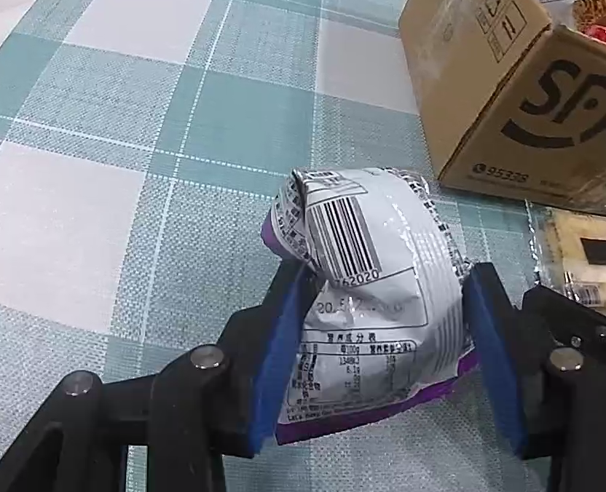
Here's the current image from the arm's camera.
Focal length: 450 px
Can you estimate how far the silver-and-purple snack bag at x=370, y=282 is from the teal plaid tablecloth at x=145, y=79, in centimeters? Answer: 21.2
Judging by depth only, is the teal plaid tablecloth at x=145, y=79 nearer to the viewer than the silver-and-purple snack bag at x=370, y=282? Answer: No.
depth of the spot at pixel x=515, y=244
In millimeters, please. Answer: 255
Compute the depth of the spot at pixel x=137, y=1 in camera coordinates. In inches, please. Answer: 11.5
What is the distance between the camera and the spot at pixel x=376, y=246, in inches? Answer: 4.7
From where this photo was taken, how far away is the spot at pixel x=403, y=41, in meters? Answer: 0.339
